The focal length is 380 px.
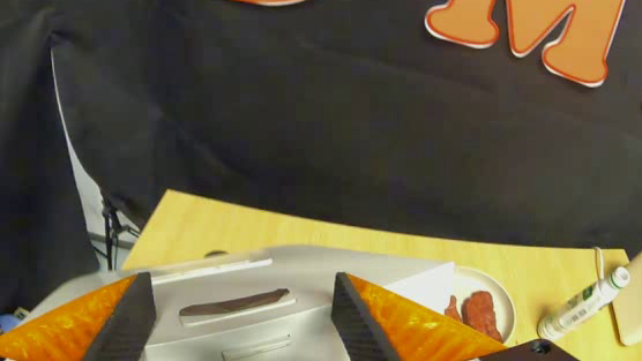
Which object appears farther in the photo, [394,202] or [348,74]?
[394,202]

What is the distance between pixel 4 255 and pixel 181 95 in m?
0.55

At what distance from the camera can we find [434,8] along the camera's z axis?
43.6 cm

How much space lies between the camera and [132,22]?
50.7cm

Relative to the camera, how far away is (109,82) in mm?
585

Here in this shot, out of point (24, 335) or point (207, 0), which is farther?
point (207, 0)

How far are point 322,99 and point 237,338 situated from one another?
46.7cm

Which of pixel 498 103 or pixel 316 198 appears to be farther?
pixel 316 198

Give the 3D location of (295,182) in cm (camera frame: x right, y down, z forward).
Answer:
(-4.8, 0.5, 68.4)

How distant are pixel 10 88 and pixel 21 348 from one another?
0.63 meters

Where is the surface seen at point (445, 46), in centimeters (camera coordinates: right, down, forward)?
(18.5, -20.5, 47.2)

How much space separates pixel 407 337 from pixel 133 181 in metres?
0.82

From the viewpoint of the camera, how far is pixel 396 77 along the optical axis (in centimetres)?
51.5

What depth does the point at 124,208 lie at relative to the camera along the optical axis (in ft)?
2.83

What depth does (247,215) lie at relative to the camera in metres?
0.64

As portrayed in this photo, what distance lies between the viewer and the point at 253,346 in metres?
0.15

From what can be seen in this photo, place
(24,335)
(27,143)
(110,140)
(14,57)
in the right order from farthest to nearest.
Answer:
(110,140) > (27,143) > (14,57) > (24,335)

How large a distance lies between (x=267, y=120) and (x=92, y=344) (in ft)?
1.76

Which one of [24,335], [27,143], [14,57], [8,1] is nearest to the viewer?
[24,335]

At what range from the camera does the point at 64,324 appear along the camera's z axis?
0.09m

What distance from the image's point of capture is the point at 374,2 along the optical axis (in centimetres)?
44.1

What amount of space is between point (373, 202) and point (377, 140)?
0.15 meters

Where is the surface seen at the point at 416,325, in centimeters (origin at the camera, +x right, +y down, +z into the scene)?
(3.4, 5.6, 11.4)
